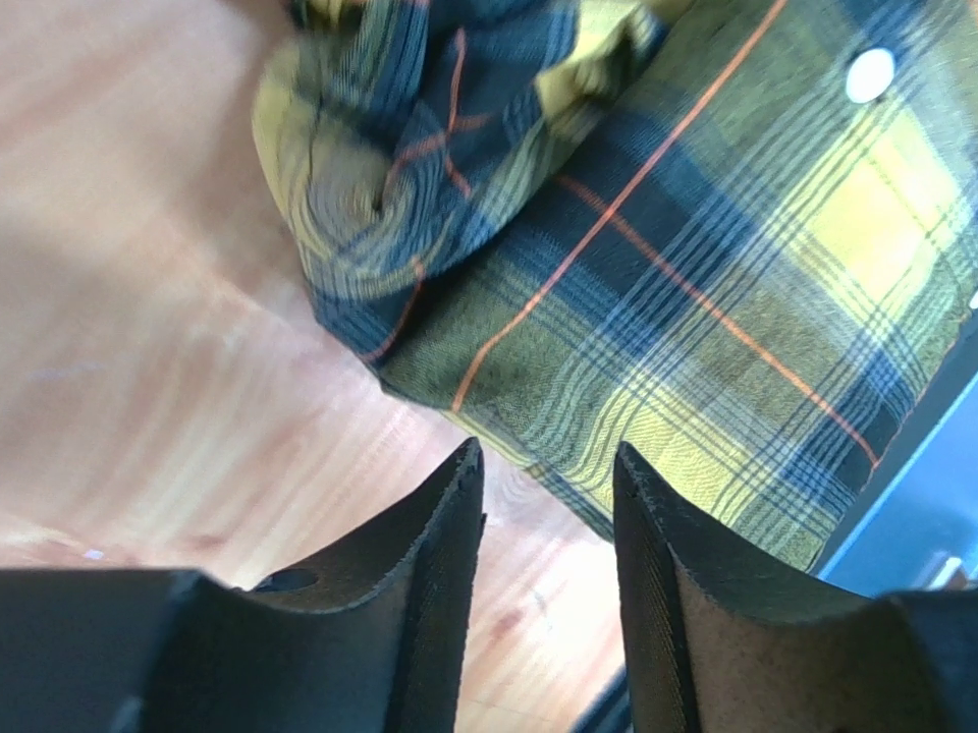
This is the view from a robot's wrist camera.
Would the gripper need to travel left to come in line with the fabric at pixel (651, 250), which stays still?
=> no
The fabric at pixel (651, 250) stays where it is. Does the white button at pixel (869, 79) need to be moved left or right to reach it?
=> left
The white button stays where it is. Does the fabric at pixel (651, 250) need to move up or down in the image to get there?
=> up
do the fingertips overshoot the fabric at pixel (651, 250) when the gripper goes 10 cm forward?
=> yes
